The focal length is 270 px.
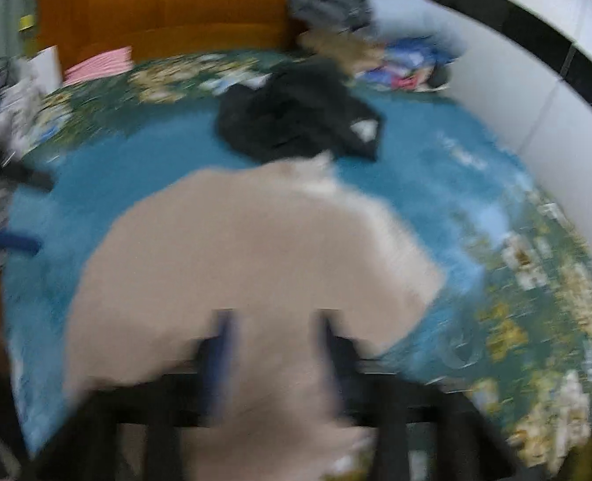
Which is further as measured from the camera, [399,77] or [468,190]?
[399,77]

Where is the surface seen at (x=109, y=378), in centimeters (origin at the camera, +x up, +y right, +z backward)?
(-10.4, -13.8, -14.8)

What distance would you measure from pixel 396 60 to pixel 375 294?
976 mm

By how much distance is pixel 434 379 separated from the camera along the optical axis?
25.3 cm

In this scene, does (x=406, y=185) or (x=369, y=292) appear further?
(x=406, y=185)

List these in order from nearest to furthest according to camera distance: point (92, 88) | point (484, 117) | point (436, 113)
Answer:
point (92, 88), point (436, 113), point (484, 117)

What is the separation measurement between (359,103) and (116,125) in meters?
0.551

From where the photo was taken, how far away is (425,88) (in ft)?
3.358

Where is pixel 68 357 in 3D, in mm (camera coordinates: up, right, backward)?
(-95, -182, -144)

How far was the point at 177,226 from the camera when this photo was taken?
0.757 ft

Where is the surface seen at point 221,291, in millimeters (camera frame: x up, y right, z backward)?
(-42, -61, -215)

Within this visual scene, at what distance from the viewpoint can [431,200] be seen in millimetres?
473

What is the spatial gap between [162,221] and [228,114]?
12.95 inches

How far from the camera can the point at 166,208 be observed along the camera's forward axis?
0.242 meters

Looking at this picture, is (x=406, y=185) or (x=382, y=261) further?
(x=406, y=185)

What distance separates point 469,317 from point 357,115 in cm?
49.6

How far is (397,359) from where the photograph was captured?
0.265m

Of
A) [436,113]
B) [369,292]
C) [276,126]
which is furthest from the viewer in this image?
[436,113]

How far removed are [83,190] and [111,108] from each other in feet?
0.967

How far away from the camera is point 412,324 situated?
0.255m

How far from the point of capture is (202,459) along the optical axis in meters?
0.128

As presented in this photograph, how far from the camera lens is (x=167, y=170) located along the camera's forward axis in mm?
368

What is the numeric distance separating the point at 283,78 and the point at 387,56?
0.670 meters
